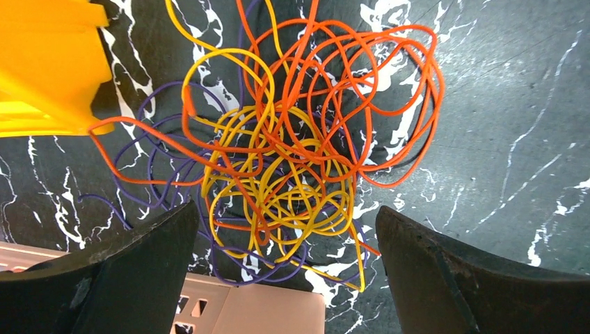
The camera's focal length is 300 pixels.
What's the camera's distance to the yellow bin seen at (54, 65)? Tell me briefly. Maybe 0.128 m.
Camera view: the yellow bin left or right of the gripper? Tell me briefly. From what I can see, left.
